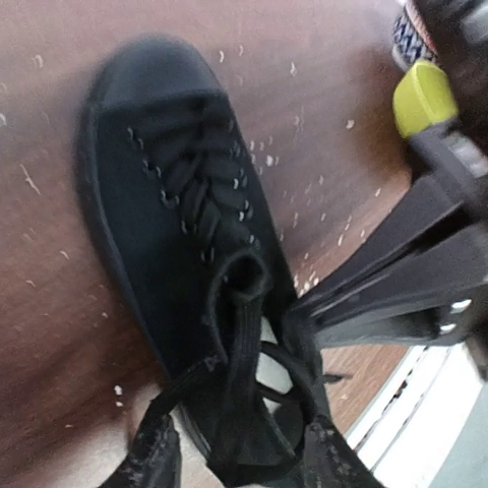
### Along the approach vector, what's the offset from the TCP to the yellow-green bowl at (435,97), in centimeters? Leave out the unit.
29.3

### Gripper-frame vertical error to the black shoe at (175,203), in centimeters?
4.7 up

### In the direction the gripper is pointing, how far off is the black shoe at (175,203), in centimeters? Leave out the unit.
7.7

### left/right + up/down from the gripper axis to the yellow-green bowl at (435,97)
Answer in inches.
8.4 to the right, 4.6 up

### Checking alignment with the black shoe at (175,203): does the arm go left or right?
left

